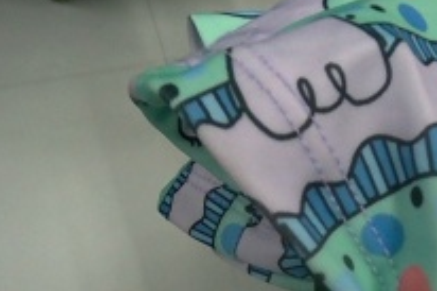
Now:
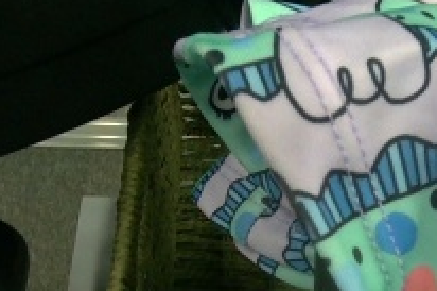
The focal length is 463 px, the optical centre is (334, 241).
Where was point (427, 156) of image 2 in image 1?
moved
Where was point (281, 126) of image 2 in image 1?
moved
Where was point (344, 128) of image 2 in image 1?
moved
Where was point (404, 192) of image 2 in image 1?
moved
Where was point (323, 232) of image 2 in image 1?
moved
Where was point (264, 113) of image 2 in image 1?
moved
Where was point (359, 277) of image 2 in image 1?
moved
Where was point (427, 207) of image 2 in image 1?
moved
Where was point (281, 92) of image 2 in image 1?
moved
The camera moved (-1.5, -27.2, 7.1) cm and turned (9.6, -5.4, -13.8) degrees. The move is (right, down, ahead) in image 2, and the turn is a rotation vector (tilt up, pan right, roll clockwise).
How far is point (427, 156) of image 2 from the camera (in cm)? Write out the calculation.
Match in image 1: it moved, so can't triangulate
Depth ≈ 8.1 cm
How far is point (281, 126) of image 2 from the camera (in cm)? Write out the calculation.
Match in image 1: it moved, so can't triangulate
Depth ≈ 7.5 cm
